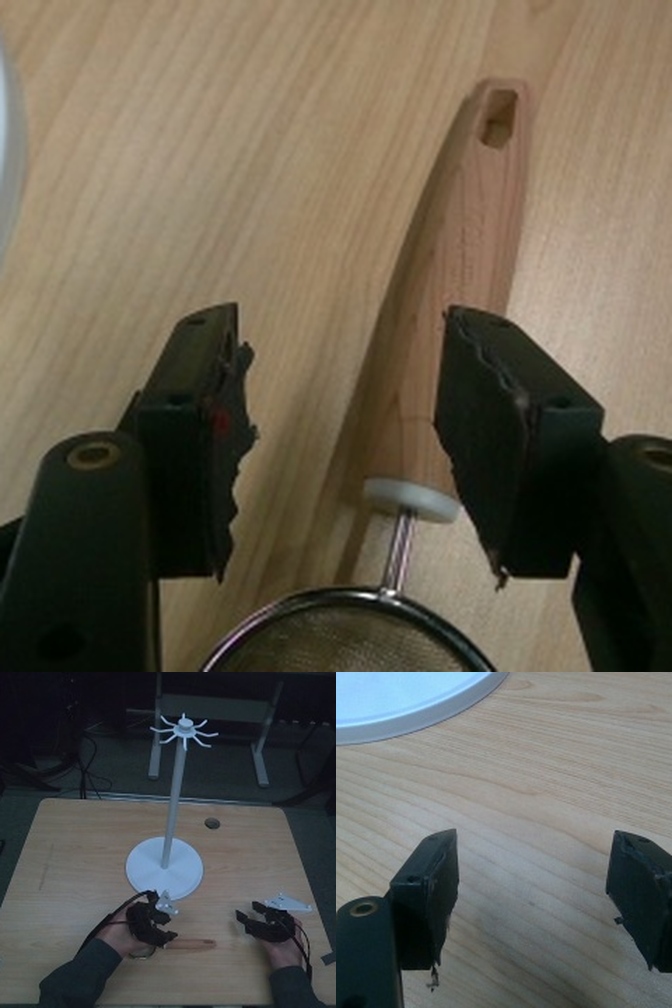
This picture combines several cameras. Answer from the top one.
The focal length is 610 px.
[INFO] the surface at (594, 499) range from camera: 7.5 cm
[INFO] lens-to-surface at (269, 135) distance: 17.2 cm
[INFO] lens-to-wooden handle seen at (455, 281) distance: 14.1 cm
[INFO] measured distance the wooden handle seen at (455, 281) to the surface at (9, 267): 11.3 cm
